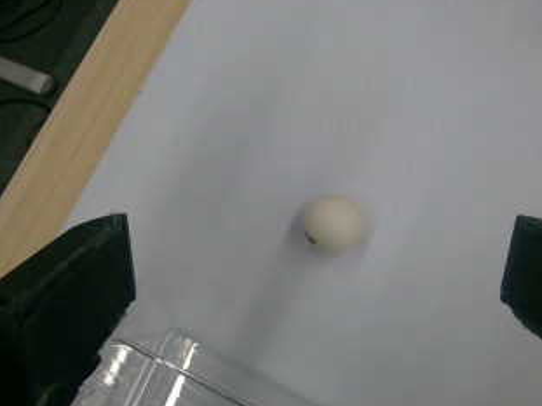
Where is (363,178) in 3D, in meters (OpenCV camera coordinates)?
(0.071, -0.019, 0.288)

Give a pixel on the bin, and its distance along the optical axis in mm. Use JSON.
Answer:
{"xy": [168, 377], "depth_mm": 282}

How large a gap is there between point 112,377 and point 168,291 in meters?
0.075

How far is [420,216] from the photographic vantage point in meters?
0.273

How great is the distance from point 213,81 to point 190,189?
100 mm

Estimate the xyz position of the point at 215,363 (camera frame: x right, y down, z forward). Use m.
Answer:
(-0.040, 0.117, 0.277)

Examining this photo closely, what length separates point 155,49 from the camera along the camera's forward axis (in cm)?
38.1

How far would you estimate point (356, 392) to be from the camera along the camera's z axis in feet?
0.838

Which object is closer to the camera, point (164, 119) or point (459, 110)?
point (459, 110)

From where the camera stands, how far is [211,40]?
1.137 feet

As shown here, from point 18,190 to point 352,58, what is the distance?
341 millimetres

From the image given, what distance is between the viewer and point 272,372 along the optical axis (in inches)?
10.61

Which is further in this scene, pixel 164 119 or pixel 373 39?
pixel 164 119

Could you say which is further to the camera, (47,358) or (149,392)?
(149,392)

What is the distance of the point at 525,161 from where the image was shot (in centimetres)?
26.6

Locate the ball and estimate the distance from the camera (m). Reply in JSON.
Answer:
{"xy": [333, 223], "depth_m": 0.247}

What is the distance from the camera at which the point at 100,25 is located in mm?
1321

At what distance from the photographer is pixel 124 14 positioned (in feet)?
1.321

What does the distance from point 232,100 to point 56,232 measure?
20.2cm
